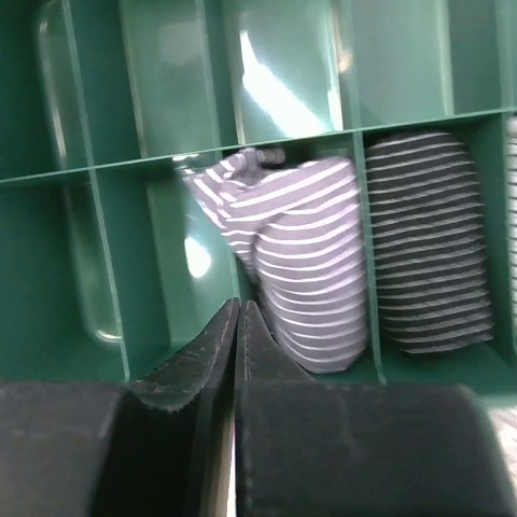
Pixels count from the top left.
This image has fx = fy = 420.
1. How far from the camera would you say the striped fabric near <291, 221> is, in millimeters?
172 mm.
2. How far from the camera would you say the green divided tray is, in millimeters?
258 mm.
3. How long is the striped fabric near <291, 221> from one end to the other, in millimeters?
100 mm.
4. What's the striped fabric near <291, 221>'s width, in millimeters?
55 mm.
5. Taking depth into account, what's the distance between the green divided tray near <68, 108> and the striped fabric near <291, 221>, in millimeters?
173 mm.
